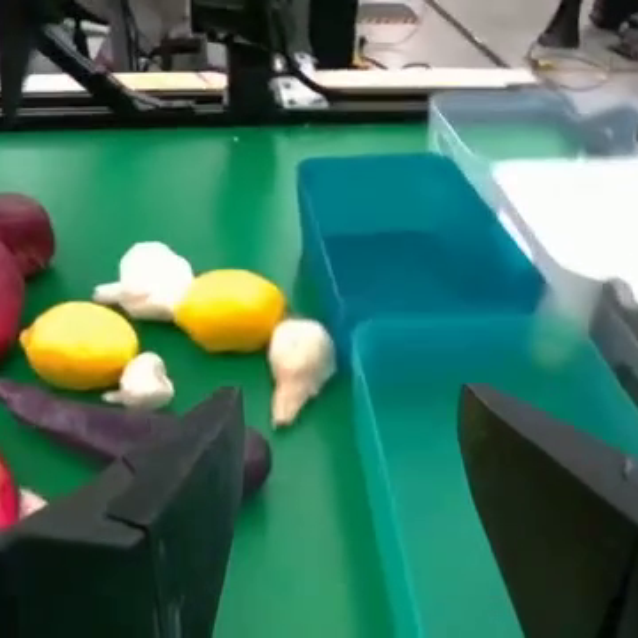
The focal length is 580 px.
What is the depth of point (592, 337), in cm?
31.5
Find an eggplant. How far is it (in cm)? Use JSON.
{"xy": [103, 431], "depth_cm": 29.9}
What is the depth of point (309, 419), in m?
0.341
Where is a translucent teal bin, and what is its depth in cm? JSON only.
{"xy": [422, 355], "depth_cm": 32.5}
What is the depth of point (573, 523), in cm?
6.9
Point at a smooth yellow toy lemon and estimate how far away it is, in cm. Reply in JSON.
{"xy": [80, 339], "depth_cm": 33.4}
